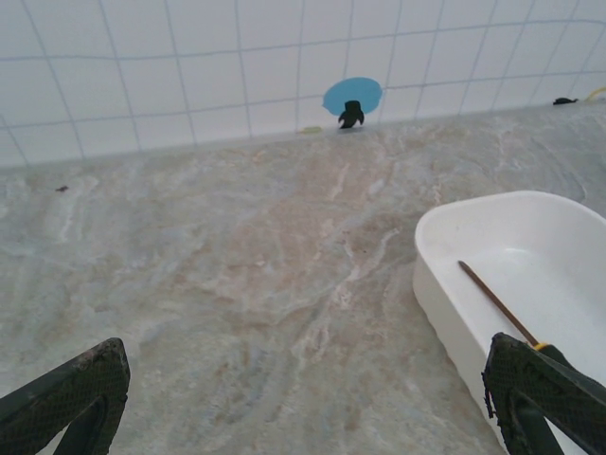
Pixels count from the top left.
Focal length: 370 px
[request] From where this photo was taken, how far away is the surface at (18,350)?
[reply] 0.29 m, roughly.
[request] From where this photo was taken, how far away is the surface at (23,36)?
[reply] 0.40 m, roughly.
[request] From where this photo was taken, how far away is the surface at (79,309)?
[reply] 0.31 m, roughly.
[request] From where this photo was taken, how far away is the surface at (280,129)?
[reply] 0.55 m, roughly.
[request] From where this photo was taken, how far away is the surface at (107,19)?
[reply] 0.41 m, roughly.
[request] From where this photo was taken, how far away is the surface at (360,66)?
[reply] 0.51 m, roughly.
